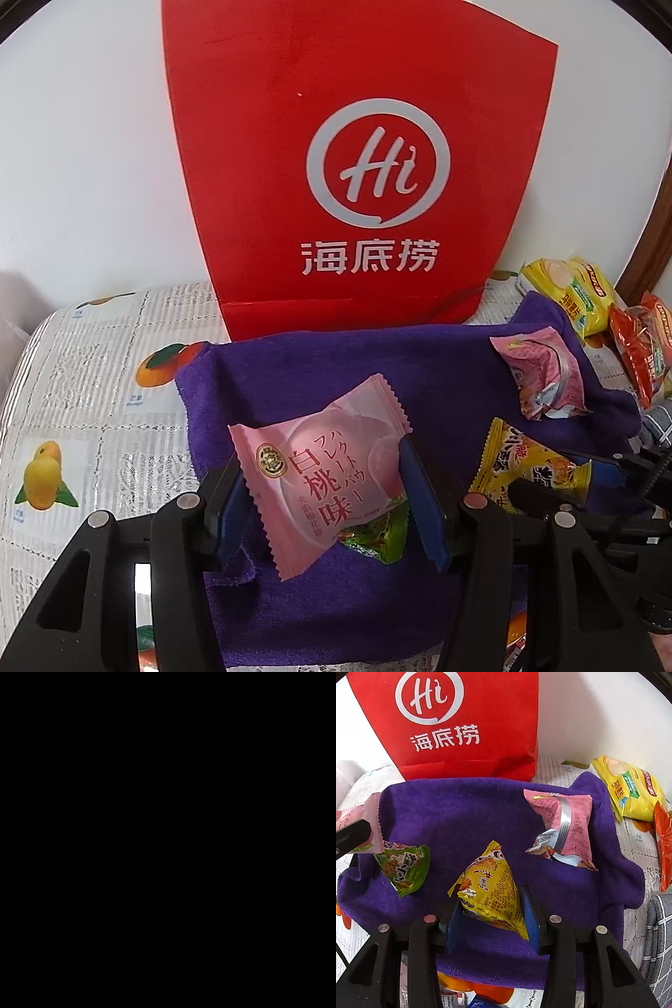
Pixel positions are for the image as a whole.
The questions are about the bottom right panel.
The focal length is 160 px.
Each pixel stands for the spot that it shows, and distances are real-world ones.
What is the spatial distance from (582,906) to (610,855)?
0.198 ft

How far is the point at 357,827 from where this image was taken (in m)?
0.080

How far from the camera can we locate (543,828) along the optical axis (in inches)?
7.23

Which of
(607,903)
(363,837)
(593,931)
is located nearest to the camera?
(593,931)

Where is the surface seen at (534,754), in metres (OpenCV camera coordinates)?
(0.039, -0.107, 0.175)

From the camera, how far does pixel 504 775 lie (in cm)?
20.3

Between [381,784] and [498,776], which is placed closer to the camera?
[498,776]

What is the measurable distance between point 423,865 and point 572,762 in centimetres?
30.7

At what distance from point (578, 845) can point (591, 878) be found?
49mm

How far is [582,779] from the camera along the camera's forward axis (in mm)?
190

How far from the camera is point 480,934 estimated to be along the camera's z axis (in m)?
0.132

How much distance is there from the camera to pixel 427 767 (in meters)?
0.200

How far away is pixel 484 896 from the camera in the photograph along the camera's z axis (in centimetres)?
9.0

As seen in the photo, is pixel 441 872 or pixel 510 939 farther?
pixel 441 872

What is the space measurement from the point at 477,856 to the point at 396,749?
0.202 meters

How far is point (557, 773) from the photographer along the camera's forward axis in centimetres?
24.6

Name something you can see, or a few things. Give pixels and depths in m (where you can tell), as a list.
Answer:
- yellow triangular snack (492, 889): 0.097 m
- green triangular snack (404, 868): 0.140 m
- grey checked cushion (670, 933)
- yellow chip bag (629, 788)
- towel (459, 817): 0.198 m

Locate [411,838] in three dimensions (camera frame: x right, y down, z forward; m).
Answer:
(-0.124, -0.003, 0.188)
